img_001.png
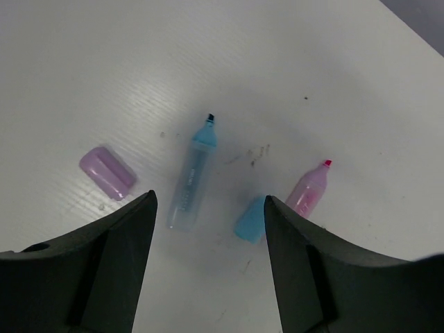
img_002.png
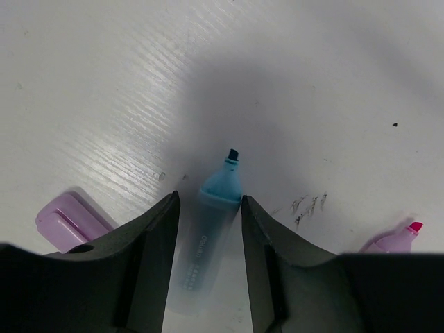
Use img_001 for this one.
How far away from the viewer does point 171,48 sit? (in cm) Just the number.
22.1
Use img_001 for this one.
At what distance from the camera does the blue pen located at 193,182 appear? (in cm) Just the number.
24.0
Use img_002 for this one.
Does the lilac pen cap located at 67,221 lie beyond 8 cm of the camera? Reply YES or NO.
YES
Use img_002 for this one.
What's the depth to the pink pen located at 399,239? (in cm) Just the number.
15.8
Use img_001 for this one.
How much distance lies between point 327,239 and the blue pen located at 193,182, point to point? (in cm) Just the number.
16.4
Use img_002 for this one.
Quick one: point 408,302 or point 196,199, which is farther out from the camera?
point 196,199
